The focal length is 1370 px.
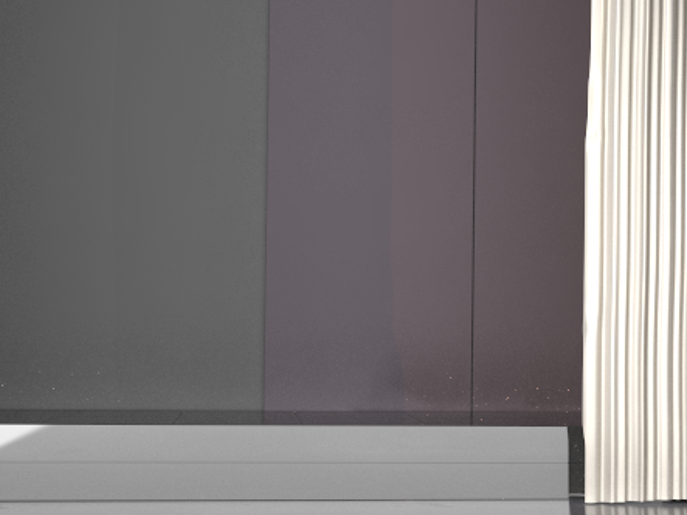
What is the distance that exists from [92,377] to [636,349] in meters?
2.57

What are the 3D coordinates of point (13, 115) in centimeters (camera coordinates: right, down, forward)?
(-154, -66, 652)

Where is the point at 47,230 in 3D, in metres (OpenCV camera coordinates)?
(-1.38, -0.12, 6.51)

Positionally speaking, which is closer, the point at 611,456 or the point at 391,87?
the point at 611,456

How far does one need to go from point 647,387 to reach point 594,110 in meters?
1.14

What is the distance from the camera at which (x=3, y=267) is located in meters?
6.48

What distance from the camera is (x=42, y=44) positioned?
6551 millimetres

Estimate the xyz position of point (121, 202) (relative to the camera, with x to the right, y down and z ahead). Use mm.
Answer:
(-1040, -257, 6538)

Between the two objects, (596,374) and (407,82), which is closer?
(596,374)

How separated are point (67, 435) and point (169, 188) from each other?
153 centimetres

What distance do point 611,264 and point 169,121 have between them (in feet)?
7.50

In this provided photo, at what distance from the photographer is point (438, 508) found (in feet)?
17.3

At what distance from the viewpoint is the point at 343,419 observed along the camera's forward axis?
5.90 metres

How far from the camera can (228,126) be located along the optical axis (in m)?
6.59

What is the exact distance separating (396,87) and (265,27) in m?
0.68

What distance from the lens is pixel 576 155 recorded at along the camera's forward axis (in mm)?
6679

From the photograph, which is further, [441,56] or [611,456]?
[441,56]

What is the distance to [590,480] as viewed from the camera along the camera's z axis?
17.8ft

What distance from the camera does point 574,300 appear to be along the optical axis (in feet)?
21.8

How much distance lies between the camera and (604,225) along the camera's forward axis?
5.52 metres

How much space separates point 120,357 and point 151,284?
37 centimetres
